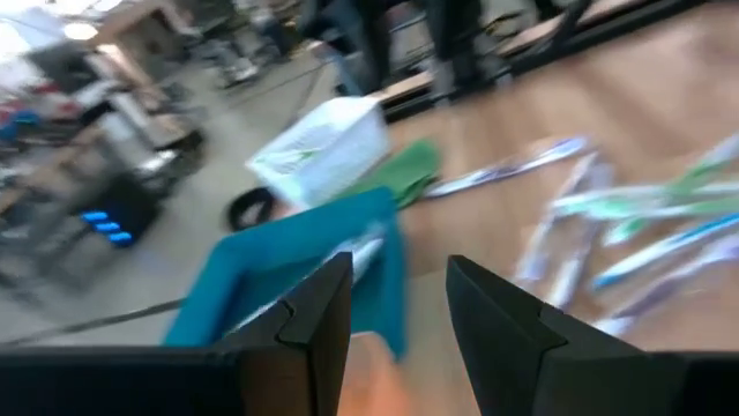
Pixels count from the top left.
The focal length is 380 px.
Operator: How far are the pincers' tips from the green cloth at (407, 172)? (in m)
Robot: That's about 0.427 m.
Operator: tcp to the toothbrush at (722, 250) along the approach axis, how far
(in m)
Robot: Around 0.147 m forward.
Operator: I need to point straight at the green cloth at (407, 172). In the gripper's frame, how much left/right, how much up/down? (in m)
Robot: The gripper should go 0.038 m right and 0.074 m down.
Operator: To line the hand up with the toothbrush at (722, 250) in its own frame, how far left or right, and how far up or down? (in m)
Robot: To line the gripper up with the toothbrush at (722, 250) in its own frame, it should move 0.244 m right and 0.063 m down.
